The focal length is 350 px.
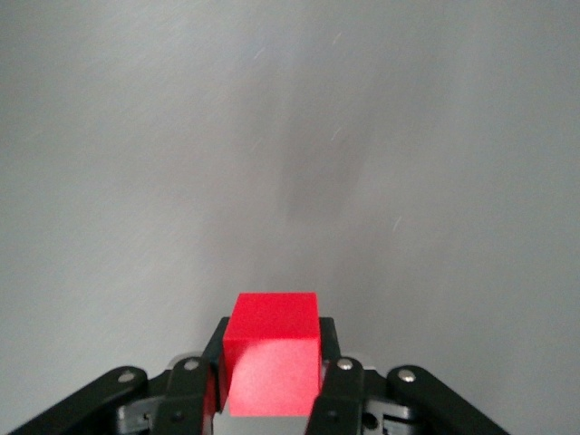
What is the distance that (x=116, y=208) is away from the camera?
22.1 cm

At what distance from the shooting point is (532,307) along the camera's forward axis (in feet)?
0.94

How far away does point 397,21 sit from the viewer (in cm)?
22.2

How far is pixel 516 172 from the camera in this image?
257mm

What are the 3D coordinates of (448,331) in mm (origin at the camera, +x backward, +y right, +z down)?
(-279, 125, 90)

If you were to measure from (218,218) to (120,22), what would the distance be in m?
0.13

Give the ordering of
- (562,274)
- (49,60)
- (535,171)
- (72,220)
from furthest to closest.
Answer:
(562,274)
(535,171)
(72,220)
(49,60)

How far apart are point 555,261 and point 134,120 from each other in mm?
330

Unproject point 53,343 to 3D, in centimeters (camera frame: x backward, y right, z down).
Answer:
(-23.4, -16.0, 8.4)

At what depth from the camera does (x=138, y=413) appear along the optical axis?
0.343ft

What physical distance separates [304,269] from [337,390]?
14.9 cm

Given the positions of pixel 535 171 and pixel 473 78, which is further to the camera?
pixel 535 171

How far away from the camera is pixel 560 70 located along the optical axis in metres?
0.24

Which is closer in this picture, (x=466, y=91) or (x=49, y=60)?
(x=49, y=60)

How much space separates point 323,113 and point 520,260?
0.20m

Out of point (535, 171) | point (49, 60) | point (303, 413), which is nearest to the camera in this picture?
point (303, 413)

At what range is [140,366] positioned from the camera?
246mm

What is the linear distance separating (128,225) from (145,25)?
120mm

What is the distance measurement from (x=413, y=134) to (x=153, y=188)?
17.6 centimetres

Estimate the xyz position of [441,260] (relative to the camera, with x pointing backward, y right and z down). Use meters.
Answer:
(-0.264, 0.113, 0.031)

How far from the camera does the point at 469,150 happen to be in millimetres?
248

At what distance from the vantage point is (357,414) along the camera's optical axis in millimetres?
86

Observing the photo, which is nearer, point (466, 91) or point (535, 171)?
point (466, 91)
